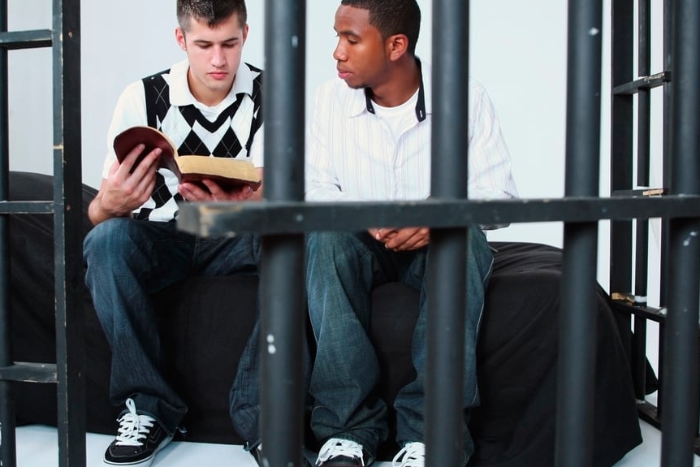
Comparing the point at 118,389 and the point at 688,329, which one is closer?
the point at 688,329

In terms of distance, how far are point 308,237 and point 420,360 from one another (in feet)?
1.07

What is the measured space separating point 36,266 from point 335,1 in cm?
195

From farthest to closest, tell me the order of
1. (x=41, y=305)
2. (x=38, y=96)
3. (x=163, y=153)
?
1. (x=38, y=96)
2. (x=41, y=305)
3. (x=163, y=153)

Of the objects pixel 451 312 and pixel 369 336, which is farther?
pixel 369 336

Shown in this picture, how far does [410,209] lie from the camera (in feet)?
1.47

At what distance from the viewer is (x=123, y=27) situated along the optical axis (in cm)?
312

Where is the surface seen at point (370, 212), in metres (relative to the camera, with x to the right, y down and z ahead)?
(0.01, -0.01, 0.43)

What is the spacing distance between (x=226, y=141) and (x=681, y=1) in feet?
3.79

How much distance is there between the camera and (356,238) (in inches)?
51.7

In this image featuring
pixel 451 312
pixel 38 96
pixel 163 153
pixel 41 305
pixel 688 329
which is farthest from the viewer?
pixel 38 96

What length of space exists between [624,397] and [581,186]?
0.88 metres

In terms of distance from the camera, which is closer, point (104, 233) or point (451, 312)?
point (451, 312)

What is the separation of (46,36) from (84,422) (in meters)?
0.52

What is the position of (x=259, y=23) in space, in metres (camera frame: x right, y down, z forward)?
(-0.41, -0.94, 2.97)

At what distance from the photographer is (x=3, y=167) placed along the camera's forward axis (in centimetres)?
90

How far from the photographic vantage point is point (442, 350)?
1.60ft

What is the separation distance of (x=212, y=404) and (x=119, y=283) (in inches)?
12.3

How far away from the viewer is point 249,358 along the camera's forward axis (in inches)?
51.0

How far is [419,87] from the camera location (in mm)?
1570

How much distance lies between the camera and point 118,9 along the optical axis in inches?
123

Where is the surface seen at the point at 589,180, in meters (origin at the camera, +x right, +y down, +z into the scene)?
(0.19, -0.04, 0.54)

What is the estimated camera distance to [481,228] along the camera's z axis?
53.5 inches
